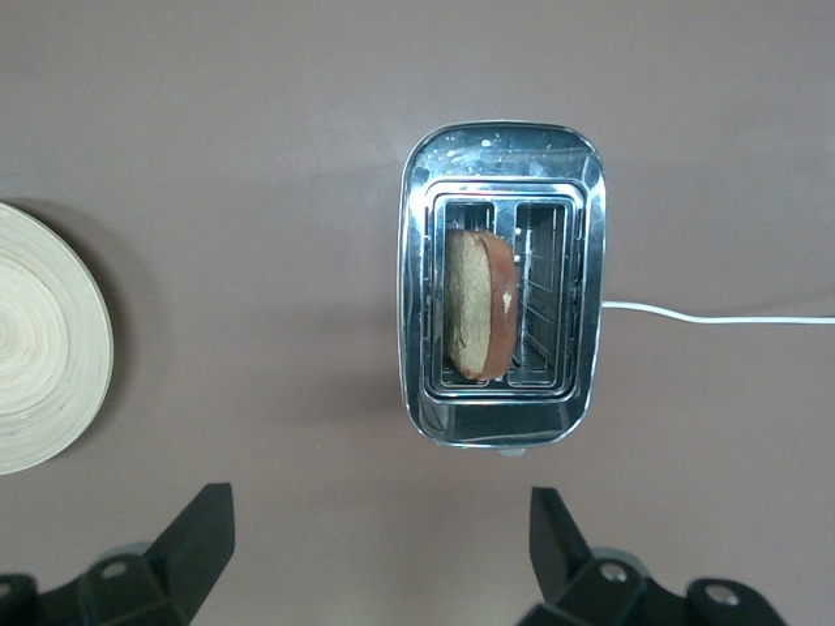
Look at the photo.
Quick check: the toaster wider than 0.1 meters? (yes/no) Yes.
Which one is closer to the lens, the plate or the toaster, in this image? The toaster.
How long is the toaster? 0.246 meters.
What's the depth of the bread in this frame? 0.346 meters.
